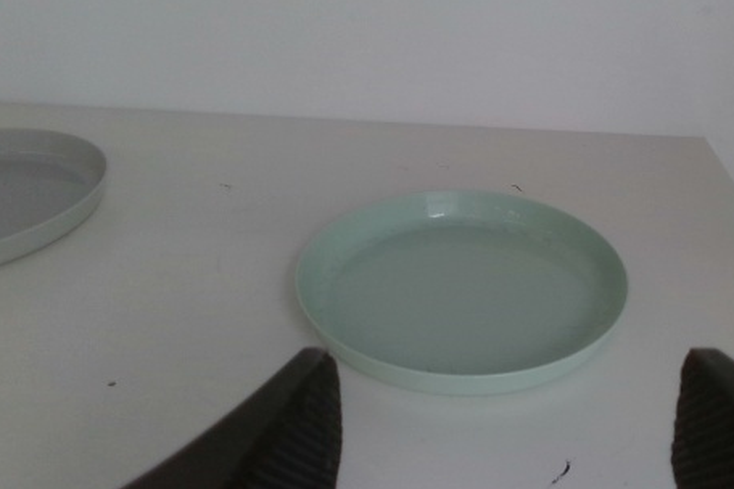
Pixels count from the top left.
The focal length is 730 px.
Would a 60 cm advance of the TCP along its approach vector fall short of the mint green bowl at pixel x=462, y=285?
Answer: No
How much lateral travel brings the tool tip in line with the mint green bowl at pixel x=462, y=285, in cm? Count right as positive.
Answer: -1.5
